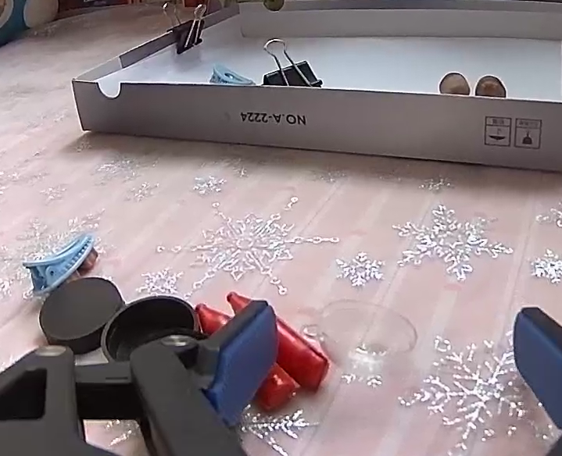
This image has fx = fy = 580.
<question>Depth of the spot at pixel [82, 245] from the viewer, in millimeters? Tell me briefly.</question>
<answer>The z-distance from the camera to the spot at pixel [82, 245] is 238 millimeters.</answer>
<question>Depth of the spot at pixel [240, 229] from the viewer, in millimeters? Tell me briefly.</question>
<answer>The z-distance from the camera to the spot at pixel [240, 229] is 248 millimeters.</answer>
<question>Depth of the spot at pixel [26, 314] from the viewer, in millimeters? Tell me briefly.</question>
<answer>The z-distance from the camera to the spot at pixel [26, 314] is 218 millimeters.</answer>
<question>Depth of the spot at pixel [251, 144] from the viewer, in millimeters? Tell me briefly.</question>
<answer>The z-distance from the camera to the spot at pixel [251, 144] is 312 millimeters.</answer>
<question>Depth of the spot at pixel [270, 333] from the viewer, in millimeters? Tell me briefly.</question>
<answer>The z-distance from the camera to the spot at pixel [270, 333] is 127 millimeters.</answer>
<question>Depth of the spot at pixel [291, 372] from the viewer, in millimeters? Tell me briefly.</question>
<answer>The z-distance from the camera to the spot at pixel [291, 372] is 171 millimeters.</answer>
